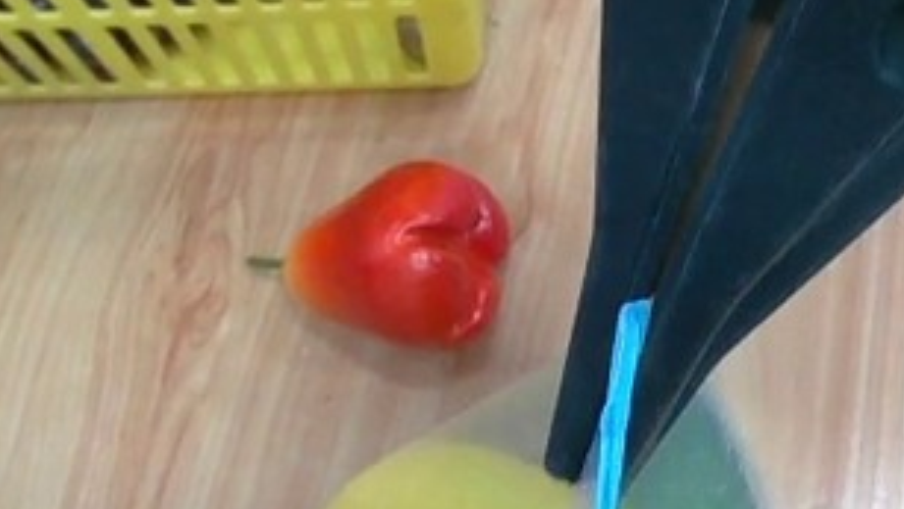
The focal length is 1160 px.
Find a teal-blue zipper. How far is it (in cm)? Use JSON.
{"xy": [616, 383], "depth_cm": 14.4}
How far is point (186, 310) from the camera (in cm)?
42.7
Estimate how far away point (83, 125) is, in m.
0.453
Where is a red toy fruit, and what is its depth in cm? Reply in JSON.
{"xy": [404, 257], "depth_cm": 36.8}
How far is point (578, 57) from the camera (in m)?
0.454
